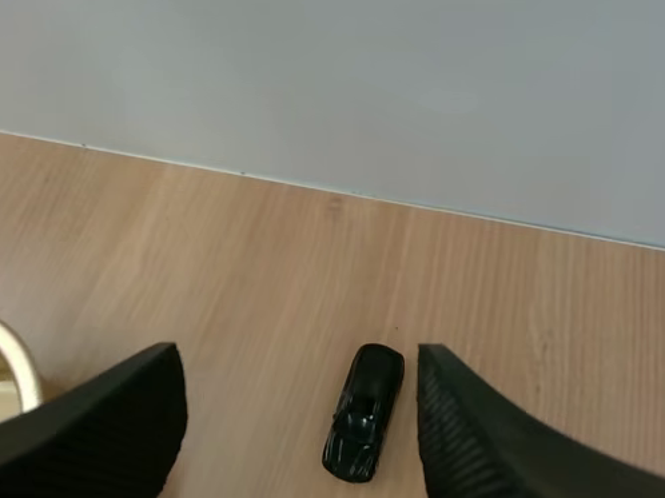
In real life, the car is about 68 millimetres long.
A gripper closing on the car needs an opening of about 27 millimetres.
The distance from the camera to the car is 261 millimetres.
